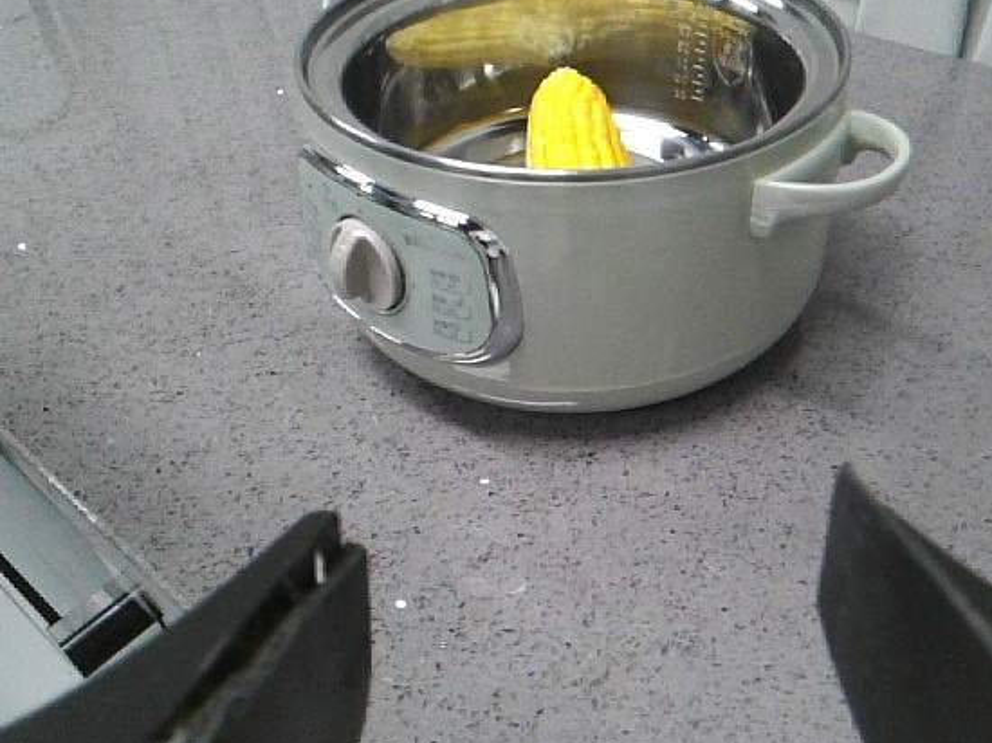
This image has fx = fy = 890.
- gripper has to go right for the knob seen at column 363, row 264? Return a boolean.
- False
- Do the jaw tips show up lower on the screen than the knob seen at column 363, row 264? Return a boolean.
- True.
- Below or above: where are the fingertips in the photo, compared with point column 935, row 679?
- Above.
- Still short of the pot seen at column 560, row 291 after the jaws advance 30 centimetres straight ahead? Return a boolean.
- False
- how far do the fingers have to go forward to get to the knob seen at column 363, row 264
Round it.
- Around 9 inches.
